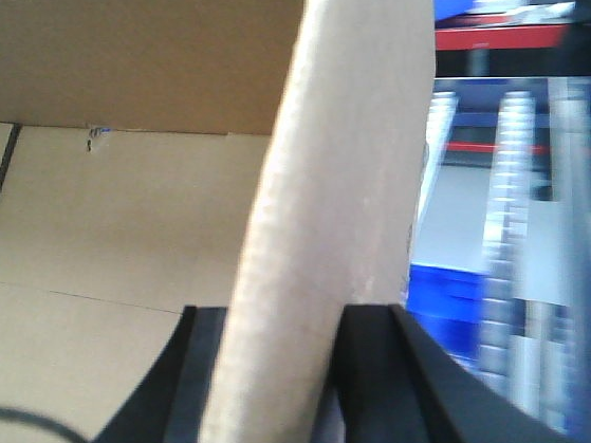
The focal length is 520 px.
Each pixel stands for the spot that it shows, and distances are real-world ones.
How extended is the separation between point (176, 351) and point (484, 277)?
0.62 meters

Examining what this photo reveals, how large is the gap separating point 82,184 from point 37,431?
17.0 cm

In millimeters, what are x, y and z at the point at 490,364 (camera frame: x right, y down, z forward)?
(196, 143, 545)

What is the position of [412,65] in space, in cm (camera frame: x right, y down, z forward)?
(3.9, -5.3, 17.5)

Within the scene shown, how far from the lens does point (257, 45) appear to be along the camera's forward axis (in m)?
0.25

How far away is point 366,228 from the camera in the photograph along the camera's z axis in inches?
4.84

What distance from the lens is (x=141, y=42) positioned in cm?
26.3

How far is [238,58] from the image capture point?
26.3cm

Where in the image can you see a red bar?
[498, 35]

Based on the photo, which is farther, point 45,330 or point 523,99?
point 523,99

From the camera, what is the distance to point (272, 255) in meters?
0.07

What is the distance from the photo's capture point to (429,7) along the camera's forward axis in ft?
0.63

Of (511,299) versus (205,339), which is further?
(511,299)

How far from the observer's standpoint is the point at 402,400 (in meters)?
0.08

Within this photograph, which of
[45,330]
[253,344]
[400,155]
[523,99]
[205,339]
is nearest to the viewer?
[253,344]

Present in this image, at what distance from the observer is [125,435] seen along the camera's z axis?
7.5cm

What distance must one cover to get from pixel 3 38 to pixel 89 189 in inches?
5.05

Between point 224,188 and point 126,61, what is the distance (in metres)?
0.10
